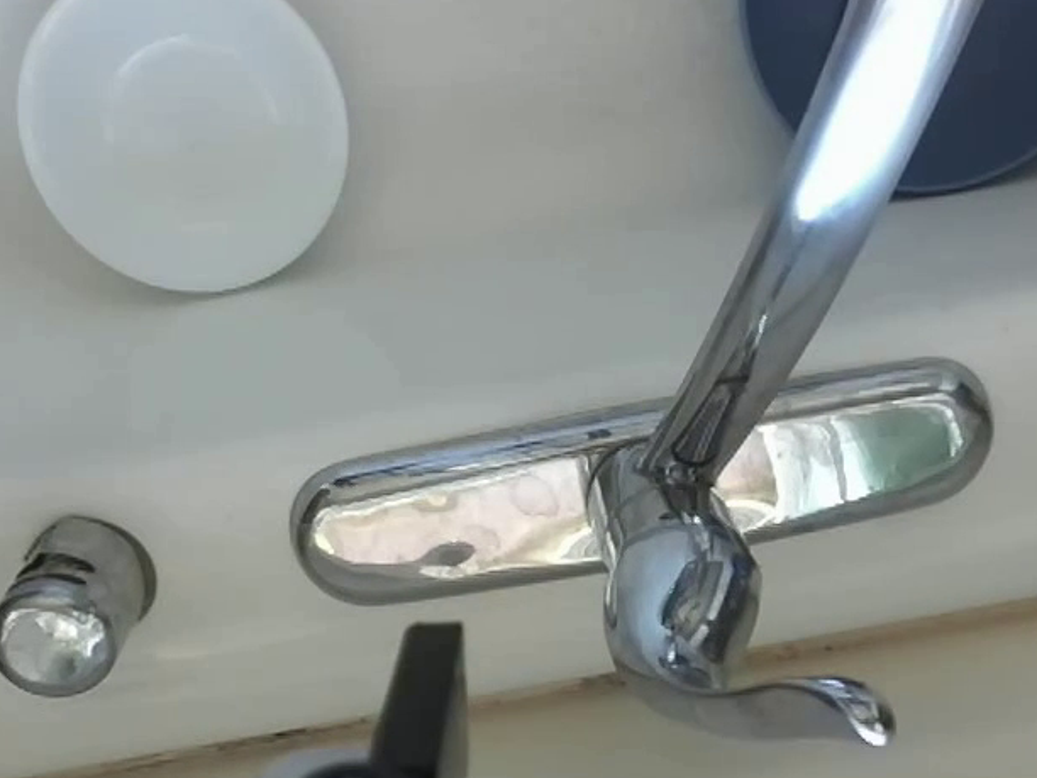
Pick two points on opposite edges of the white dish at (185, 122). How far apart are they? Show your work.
True size ≈ 13.7 cm
Edge pixels: (70, 236), (295, 11)
Size in pixels = √((295 - 70)² + (236 - 11)²) = 318 px
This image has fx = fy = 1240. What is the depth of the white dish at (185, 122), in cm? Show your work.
Distance = focal length × true size / size in pixels = 1240 × 13.7 / 318 = 53.4 cm
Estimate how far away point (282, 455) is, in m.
0.44
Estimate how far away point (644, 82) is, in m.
0.57
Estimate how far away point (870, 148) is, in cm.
29.1
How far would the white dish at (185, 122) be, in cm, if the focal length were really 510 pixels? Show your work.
Distance = focal length × true size / size in pixels = 510 × 13.7 / 318 = 22.0 cm
